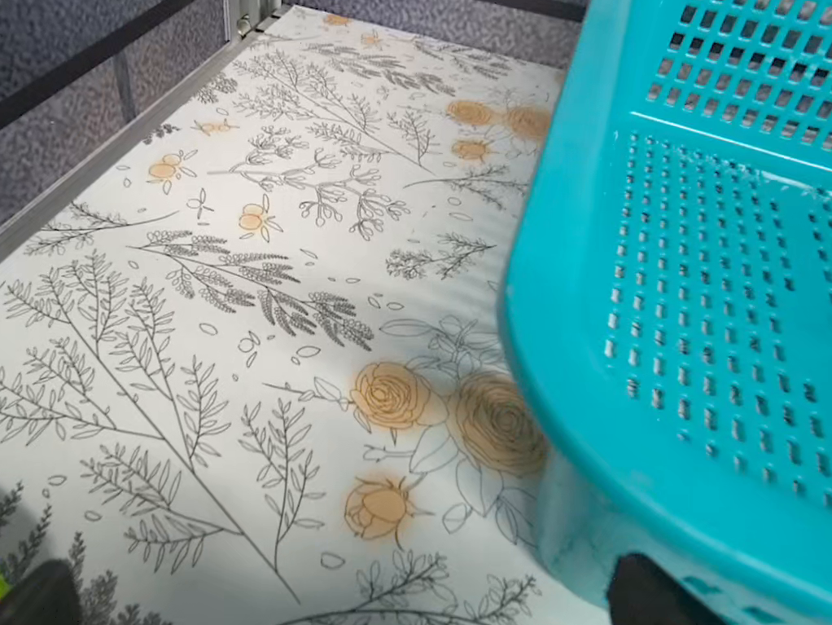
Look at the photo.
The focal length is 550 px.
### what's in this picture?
a turquoise plastic basket with lots of holes sits on a white surface printed with orange flowers and dark leafy sprigs, with grey fabric-like panels behind it.

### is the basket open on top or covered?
open on top

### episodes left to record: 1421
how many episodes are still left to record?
there are 1421 episodes left to record.

### Compared with the jaws, is the basket seen at (814, 289) on the left or the right?
The basket seen at (814, 289) is positioned to the gripper's right.

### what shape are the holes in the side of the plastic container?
they're small rectangles with slightly rounded corners.

